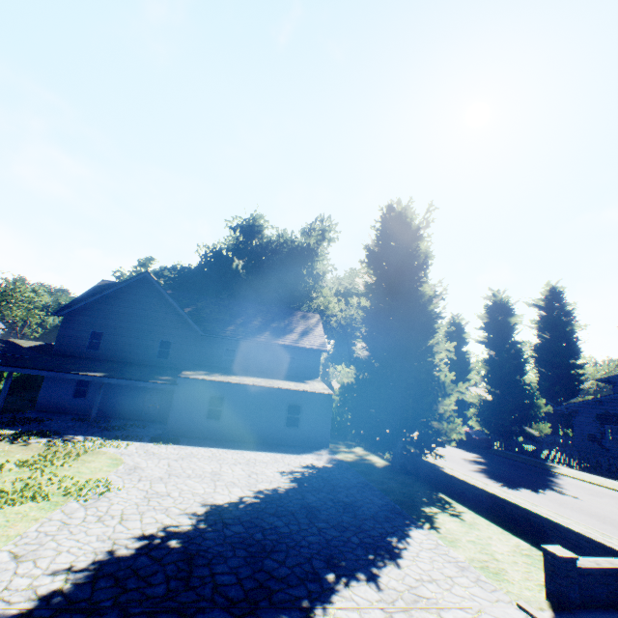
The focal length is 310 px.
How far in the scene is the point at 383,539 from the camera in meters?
8.21

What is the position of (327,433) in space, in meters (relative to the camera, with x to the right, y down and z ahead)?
(1.25, 8.23, 20.50)

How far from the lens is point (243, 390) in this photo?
20.1m

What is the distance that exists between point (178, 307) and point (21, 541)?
19740 millimetres

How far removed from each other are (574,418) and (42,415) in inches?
1602

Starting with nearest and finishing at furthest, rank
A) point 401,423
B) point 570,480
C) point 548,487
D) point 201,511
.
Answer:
point 201,511 < point 401,423 < point 548,487 < point 570,480

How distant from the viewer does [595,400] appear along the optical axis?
2533 cm

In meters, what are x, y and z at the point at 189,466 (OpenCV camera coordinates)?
(-4.87, 6.45, 12.62)

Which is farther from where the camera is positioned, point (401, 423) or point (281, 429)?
point (281, 429)

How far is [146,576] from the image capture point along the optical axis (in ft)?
18.5

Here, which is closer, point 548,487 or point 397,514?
point 397,514

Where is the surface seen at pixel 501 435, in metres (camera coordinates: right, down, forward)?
(18.03, 11.79, 28.92)

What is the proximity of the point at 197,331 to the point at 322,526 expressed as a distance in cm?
1952

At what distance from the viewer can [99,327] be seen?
2377cm

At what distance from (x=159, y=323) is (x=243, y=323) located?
6.78 m

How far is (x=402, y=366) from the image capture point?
52.6ft

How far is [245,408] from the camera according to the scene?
65.1 ft

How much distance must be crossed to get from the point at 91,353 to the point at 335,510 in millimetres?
22052

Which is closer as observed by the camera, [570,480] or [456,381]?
[570,480]

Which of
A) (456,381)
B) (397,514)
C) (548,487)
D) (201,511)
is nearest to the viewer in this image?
(201,511)

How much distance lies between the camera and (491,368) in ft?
99.3

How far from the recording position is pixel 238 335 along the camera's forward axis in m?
25.7

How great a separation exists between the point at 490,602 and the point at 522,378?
3037cm
